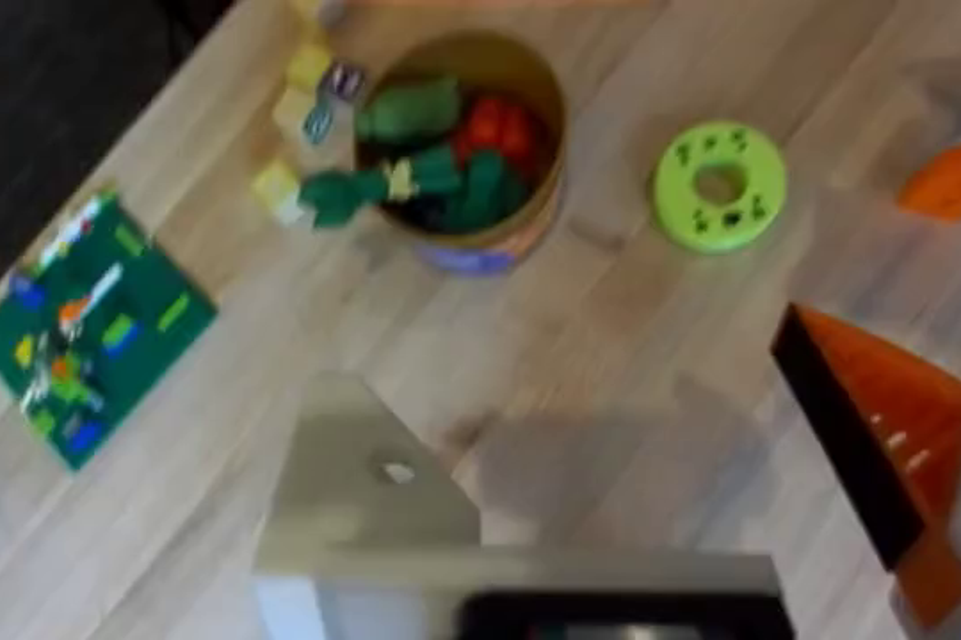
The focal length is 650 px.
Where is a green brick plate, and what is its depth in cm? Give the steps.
Pixel: (88, 329)
Edge pixels: (18, 399), (164, 253)
Span in the image = √((164 - 18)² + (399 - 253)²) = 206 px
Physical span ≈ 16.4 cm
Distance from the camera = focal length · physical span / span in the image = 650 · 16.4 / 206 = 51.7 cm
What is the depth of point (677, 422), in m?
0.437
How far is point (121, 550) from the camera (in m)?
0.477
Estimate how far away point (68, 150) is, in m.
1.712
